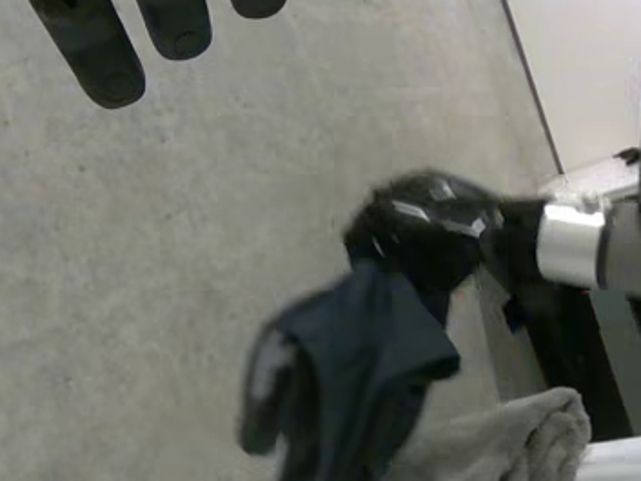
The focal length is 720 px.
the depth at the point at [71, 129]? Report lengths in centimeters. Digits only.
87.4
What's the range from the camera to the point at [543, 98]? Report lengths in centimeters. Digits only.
260.7
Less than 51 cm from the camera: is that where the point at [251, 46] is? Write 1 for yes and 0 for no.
0
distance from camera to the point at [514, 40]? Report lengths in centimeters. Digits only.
267.2
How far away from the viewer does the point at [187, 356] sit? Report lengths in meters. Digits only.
0.916
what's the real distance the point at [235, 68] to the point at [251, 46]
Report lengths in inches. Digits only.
2.9
